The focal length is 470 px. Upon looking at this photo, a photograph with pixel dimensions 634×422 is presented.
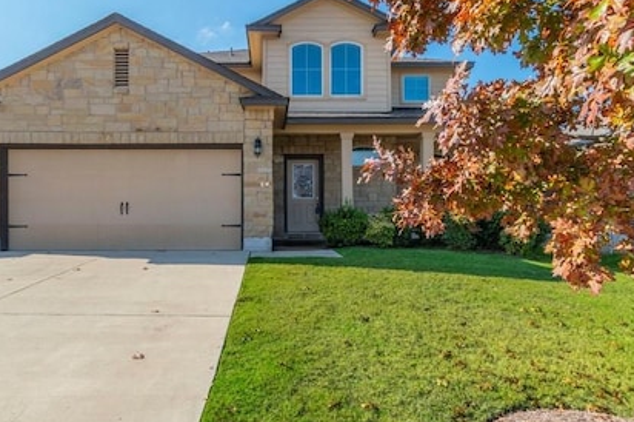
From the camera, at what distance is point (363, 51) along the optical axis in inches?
540

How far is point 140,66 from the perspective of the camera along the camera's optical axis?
32.6 feet

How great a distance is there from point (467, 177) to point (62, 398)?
309 cm

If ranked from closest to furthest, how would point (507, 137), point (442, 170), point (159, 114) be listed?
1. point (507, 137)
2. point (442, 170)
3. point (159, 114)

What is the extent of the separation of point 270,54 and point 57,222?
7.36 m

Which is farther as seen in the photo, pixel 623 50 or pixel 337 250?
pixel 337 250

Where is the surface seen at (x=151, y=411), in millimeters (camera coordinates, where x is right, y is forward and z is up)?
(-1119, 3017, -1355)

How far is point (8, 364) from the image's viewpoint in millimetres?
3648

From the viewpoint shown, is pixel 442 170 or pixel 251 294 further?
pixel 251 294

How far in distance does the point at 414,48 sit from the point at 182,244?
817 centimetres

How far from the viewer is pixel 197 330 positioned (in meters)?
4.60

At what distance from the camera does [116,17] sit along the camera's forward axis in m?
9.82

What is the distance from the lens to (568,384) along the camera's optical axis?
12.3 feet

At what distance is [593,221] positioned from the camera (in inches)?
87.1

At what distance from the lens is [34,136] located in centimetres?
970

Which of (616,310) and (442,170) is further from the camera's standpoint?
(616,310)

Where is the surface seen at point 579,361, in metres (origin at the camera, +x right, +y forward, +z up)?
(2.22, 4.22, -1.29)

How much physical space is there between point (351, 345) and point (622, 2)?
331 cm

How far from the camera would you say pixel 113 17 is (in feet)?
32.2

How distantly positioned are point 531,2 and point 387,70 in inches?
452

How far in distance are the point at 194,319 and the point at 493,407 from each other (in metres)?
3.03

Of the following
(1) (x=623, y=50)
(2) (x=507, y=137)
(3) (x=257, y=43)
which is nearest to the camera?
(1) (x=623, y=50)

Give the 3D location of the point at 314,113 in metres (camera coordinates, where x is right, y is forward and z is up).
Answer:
(-0.11, 13.34, 2.76)
